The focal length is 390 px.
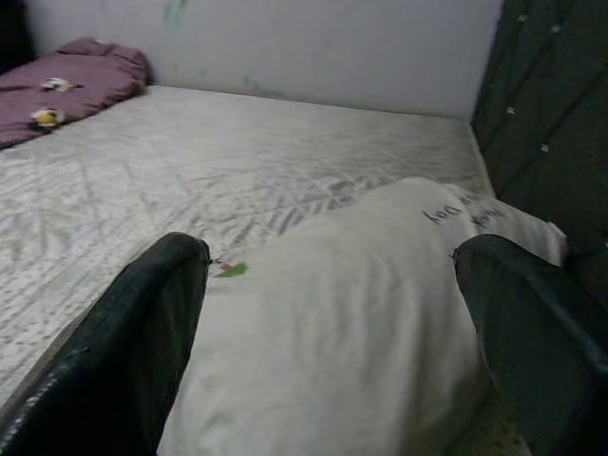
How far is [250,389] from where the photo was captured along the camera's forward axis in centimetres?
31.6

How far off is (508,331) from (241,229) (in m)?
0.705

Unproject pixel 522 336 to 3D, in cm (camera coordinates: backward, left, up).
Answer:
(-7.7, -4.4, -2.3)

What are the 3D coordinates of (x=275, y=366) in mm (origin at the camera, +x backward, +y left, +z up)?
(-328, 22, -121)

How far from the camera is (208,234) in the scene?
2.454 ft

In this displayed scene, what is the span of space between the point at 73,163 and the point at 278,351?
89.1 cm

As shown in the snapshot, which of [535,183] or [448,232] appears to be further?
[535,183]

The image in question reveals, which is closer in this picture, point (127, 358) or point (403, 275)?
point (127, 358)

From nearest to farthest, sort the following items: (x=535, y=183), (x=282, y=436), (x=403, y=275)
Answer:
(x=282, y=436)
(x=403, y=275)
(x=535, y=183)

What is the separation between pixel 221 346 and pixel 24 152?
999 millimetres

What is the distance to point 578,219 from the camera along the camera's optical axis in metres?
0.527

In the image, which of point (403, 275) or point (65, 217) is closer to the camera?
point (403, 275)

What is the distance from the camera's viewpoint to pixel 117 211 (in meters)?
0.804

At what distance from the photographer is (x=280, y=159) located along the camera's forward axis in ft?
3.407

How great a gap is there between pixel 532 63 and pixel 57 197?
3.437 ft

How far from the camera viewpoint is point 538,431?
7.2 cm

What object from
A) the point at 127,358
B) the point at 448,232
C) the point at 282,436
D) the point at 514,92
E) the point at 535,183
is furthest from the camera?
the point at 514,92

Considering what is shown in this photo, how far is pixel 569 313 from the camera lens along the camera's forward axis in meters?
0.066

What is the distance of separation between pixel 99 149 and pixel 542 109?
3.458 ft

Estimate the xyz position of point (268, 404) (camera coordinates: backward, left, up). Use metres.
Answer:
(-0.305, 0.027, -0.143)

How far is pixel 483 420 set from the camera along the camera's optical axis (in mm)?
443

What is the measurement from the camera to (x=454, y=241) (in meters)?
0.463

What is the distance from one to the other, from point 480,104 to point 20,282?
125.4 cm
